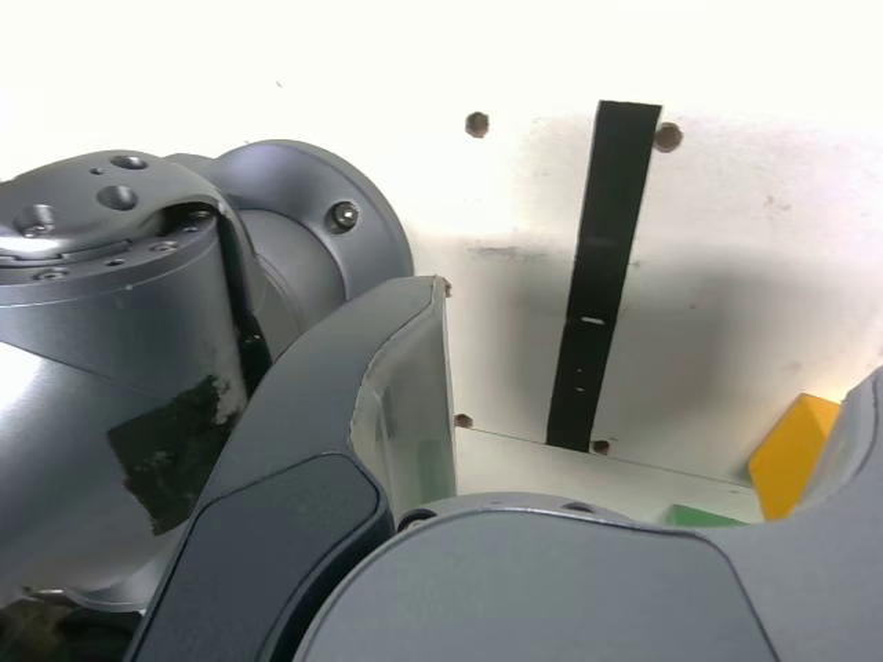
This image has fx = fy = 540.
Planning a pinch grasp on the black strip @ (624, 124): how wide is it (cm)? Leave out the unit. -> 1.9
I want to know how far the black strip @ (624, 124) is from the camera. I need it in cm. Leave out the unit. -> 17.8
